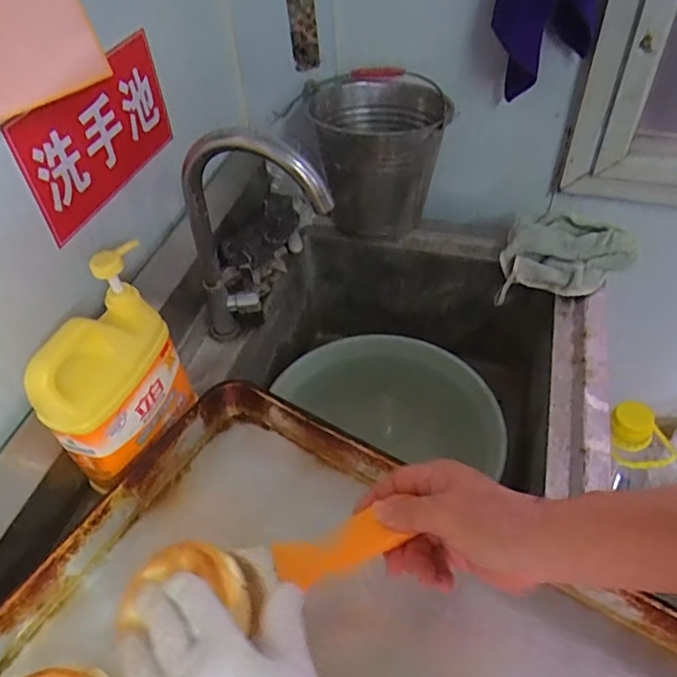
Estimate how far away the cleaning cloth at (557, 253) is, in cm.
89.4
